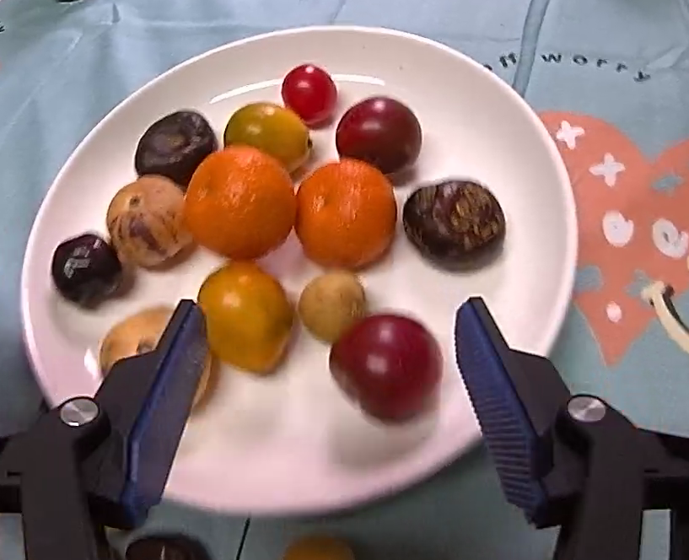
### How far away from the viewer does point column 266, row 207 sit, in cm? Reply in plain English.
The distance between the lens and point column 266, row 207 is 19.3 cm.

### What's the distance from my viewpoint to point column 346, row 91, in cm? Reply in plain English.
From the viewpoint of this photo, point column 346, row 91 is 27.7 cm away.

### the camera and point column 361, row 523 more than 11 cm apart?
Yes

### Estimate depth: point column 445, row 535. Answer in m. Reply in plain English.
In this image, the depth of point column 445, row 535 is roughly 0.176 m.

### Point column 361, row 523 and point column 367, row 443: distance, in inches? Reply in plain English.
The segment joining point column 361, row 523 and point column 367, row 443 has a length of 1.3 in.

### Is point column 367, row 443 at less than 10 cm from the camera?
No

